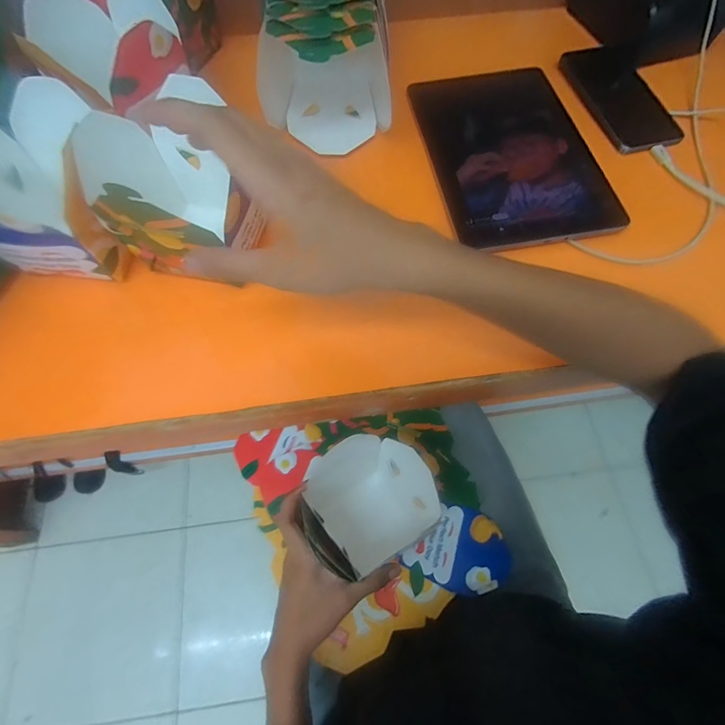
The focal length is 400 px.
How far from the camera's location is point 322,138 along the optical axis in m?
0.430

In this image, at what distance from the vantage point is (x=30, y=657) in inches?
38.42

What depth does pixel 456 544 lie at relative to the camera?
0.484m

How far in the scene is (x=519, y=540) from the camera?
1.626 feet

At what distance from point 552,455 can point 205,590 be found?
3.453 ft

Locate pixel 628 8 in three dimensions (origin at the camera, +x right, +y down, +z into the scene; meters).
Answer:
(0.306, -0.407, 0.456)

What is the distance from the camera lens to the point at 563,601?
0.468 m

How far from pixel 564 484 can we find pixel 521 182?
1.028 metres

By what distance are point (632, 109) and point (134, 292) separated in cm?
61.8

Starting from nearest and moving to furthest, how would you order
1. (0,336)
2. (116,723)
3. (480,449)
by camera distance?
1. (0,336)
2. (480,449)
3. (116,723)

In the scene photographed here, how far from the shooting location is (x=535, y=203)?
389 mm

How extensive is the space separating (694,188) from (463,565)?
48.0 cm

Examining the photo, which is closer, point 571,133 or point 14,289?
point 14,289

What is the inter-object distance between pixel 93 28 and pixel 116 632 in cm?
123.1

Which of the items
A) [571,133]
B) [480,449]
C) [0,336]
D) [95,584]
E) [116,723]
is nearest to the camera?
[0,336]

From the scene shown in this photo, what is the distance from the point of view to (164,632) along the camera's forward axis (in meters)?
0.993

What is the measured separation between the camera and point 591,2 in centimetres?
49.8

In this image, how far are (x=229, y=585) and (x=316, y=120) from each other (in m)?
1.199

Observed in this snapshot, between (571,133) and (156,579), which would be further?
(156,579)

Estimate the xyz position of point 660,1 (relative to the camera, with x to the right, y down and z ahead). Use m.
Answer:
(0.321, -0.388, 0.426)

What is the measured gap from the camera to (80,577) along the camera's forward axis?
3.442 feet

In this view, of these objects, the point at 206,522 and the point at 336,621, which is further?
the point at 206,522

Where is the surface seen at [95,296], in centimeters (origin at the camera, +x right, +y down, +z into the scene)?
(-26.8, -6.6, 39.9)
